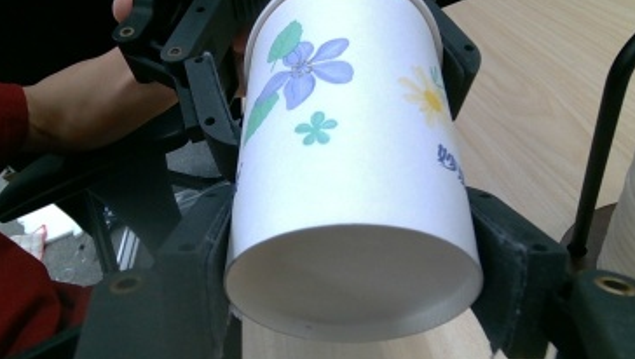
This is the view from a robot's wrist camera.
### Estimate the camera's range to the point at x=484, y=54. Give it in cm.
37 centimetres.

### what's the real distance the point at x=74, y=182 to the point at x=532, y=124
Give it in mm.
449 millimetres.

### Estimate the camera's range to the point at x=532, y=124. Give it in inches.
11 inches.

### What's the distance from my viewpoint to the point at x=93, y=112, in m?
0.36 metres.

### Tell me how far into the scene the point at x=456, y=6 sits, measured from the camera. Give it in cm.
45 centimetres.

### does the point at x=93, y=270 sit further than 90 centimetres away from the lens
Yes.

